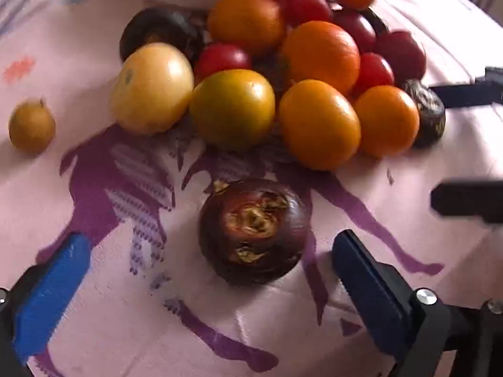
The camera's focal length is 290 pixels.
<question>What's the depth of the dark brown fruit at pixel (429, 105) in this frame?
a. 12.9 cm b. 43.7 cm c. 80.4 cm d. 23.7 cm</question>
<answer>a.</answer>
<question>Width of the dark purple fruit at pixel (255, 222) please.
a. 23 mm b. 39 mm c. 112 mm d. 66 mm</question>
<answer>b.</answer>
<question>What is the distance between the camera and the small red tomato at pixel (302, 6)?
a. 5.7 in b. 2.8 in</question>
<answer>a.</answer>
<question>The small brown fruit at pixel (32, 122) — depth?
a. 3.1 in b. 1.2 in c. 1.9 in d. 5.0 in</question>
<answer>d.</answer>
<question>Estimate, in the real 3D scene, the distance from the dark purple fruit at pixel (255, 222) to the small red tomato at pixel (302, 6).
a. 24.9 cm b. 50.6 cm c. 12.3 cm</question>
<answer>c.</answer>
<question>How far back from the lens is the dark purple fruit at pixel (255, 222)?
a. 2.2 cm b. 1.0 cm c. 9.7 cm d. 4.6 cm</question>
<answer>c.</answer>
